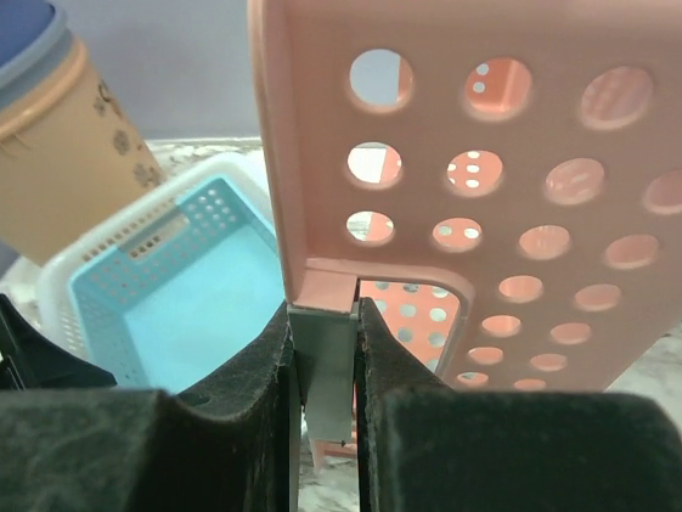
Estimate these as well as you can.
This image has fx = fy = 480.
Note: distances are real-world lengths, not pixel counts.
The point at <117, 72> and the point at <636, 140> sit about 82 centimeters from each other.
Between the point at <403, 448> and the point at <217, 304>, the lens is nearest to the point at <403, 448>.
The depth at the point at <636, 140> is 9 centimeters.
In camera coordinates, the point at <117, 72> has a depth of 75 centimeters.
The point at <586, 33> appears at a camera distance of 7 centimeters.
